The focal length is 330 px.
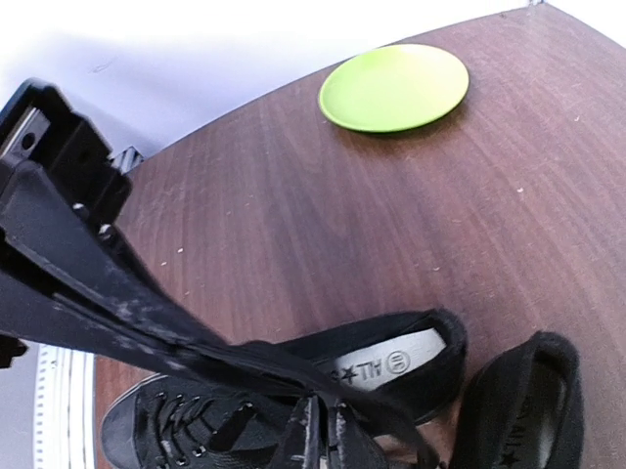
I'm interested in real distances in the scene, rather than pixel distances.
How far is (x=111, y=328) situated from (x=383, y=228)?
7.69 inches

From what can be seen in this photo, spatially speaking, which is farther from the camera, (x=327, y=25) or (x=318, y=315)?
(x=327, y=25)

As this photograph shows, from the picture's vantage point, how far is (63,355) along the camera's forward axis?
0.283 meters

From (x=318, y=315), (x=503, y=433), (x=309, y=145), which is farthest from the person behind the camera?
(x=309, y=145)

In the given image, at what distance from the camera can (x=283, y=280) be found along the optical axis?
0.243 metres

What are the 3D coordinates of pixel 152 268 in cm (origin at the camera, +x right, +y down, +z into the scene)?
(-16.6, 3.6, 30.3)

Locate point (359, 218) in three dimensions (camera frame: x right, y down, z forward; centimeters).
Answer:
(3.1, -1.0, 24.9)

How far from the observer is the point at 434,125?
274 millimetres

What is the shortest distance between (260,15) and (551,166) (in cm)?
38.1

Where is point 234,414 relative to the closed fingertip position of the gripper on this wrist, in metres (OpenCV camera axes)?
(-0.040, 0.030, 0.042)

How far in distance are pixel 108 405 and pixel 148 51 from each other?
431 millimetres

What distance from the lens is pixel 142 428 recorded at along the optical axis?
6.35 inches

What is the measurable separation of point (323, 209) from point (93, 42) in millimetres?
400

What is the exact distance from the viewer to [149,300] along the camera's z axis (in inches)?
3.16

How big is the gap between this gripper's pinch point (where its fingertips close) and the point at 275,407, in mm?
51

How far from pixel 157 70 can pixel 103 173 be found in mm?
369

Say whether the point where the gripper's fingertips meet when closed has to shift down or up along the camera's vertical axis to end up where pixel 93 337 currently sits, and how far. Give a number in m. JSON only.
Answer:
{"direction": "up", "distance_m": 0.027}

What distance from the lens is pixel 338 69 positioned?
34.4cm

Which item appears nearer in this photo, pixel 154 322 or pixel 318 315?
pixel 154 322

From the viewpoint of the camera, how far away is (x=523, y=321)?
0.553 feet

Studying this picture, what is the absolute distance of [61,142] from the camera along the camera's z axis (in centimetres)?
9.2

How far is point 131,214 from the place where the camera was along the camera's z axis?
1.209 ft

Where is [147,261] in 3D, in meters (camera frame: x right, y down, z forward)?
(-0.176, 0.030, 0.310)

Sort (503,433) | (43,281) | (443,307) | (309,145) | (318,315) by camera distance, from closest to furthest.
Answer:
1. (43,281)
2. (503,433)
3. (443,307)
4. (318,315)
5. (309,145)

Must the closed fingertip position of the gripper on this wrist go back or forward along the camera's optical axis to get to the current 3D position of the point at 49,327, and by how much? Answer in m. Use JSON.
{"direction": "back", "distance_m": 0.027}

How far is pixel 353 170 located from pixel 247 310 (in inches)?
5.63

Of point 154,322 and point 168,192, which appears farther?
point 168,192
